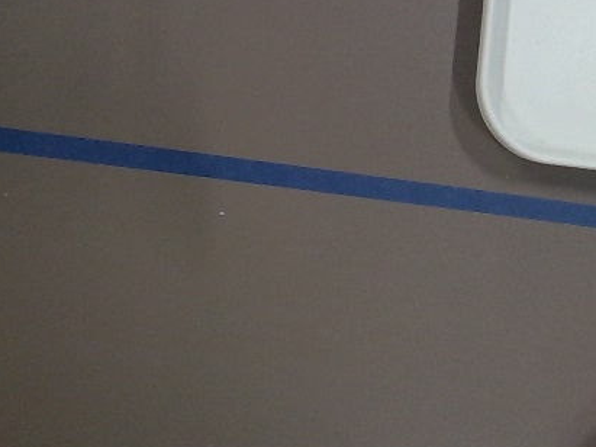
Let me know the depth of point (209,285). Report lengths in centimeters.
approx. 28.1 cm
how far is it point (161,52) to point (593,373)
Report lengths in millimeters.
approx. 234 mm
